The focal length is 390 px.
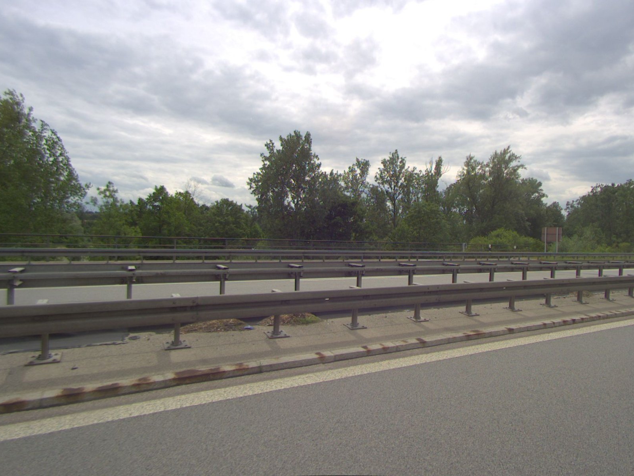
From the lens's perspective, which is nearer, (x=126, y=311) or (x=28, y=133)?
(x=126, y=311)

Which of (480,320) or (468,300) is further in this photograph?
(468,300)

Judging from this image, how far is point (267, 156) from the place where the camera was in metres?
52.3

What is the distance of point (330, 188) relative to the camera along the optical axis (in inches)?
2190

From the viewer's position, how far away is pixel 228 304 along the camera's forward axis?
5000 millimetres

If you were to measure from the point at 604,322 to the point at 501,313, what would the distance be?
2147 mm

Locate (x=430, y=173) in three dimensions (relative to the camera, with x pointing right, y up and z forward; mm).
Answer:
(20969, 11349, 70620)

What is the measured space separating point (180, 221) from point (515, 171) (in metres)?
60.2

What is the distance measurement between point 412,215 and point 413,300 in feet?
174

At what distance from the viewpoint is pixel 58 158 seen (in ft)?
147

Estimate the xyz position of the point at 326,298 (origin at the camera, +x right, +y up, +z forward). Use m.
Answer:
(0.15, -0.83, 5.64)

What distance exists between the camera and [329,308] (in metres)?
5.64

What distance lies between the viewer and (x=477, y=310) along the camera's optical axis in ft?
25.0

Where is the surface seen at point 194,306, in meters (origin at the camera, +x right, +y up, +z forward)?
(-1.48, -0.79, 4.85)

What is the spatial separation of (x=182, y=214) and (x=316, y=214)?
30.7 m

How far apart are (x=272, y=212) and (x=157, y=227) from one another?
27.3 m

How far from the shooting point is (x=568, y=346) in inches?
226

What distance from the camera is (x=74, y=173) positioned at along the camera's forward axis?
4826 cm

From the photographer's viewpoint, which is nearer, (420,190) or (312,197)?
(312,197)

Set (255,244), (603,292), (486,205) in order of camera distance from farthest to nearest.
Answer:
1. (486,205)
2. (255,244)
3. (603,292)

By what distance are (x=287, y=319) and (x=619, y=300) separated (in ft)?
29.7

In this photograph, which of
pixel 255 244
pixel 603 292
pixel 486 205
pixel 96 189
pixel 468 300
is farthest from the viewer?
pixel 486 205

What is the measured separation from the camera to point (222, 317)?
4895mm
